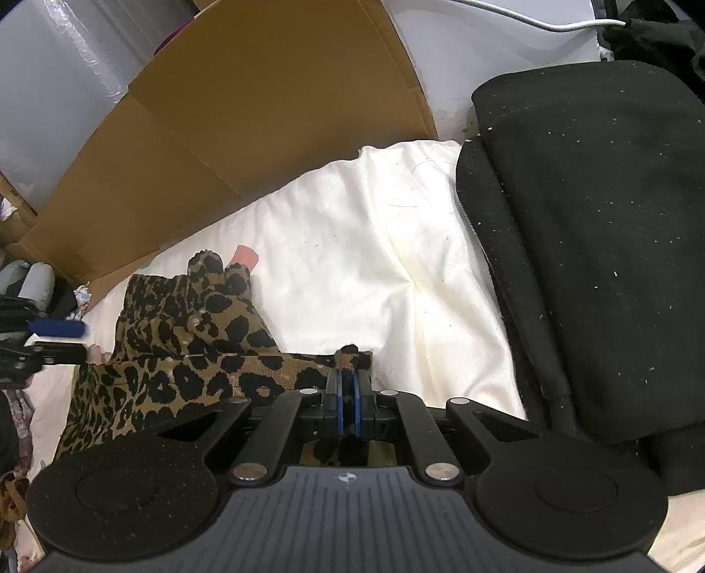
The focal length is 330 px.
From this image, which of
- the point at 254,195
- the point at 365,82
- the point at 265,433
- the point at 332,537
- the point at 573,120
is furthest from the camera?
the point at 254,195

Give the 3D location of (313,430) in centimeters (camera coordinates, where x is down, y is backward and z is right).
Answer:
(3.8, -9.2, -1.3)

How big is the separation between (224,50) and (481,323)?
0.299 m

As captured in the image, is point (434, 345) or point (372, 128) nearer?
point (434, 345)

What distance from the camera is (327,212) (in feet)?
0.858

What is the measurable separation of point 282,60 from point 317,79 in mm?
38

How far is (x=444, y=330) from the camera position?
0.173 meters

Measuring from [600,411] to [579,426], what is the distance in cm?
1.2

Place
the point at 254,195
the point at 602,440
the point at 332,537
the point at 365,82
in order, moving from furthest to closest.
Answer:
1. the point at 254,195
2. the point at 365,82
3. the point at 602,440
4. the point at 332,537

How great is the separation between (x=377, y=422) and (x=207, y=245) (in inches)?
13.17

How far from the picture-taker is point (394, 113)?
0.870 feet

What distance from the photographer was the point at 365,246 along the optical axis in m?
0.229

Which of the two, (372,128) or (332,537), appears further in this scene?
(372,128)

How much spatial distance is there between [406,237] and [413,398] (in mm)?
141

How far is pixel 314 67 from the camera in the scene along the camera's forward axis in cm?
22.5

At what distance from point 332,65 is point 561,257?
238 millimetres

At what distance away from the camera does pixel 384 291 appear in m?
0.206

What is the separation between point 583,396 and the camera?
0.106m

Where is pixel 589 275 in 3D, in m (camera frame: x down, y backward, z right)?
(-0.013, -0.119, 0.105)

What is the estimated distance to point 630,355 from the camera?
9.3cm

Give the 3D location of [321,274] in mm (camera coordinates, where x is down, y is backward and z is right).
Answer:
(-24, -246, -27)

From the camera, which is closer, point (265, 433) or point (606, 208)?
point (265, 433)

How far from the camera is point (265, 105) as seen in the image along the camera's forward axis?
0.260 m
